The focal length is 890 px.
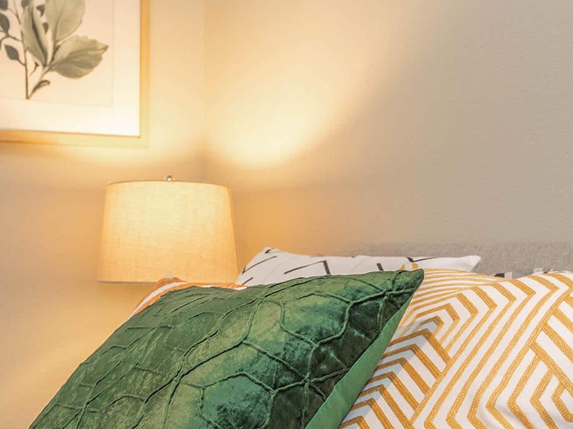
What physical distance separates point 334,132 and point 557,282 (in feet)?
4.21

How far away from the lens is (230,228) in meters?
2.33

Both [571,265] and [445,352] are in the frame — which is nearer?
[445,352]

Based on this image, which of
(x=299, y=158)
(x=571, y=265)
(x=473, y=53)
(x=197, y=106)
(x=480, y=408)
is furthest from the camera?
(x=197, y=106)

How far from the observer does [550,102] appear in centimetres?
167

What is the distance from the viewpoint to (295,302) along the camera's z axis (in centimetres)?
98

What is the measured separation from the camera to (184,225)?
2.23 metres

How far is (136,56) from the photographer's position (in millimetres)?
2653

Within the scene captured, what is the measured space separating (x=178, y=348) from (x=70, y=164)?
164 cm

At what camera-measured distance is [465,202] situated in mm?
1829

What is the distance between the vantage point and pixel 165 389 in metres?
0.97

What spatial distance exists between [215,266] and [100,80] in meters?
0.72

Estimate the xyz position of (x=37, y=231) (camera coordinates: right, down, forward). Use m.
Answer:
(-0.72, 0.05, 2.49)

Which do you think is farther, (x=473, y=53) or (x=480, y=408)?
(x=473, y=53)

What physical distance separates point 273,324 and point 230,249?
136 centimetres

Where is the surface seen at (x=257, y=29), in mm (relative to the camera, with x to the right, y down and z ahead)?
(-89, -524, 2552)

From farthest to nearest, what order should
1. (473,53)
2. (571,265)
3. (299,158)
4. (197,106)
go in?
(197,106) > (299,158) > (473,53) > (571,265)

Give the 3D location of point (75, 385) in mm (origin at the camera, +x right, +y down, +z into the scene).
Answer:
(-278, 225, 1135)

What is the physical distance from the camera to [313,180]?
2.30 meters

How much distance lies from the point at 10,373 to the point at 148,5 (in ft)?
3.84

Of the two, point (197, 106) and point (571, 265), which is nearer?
point (571, 265)

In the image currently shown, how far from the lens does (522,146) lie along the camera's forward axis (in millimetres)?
1719

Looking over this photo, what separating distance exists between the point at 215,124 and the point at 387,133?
84cm
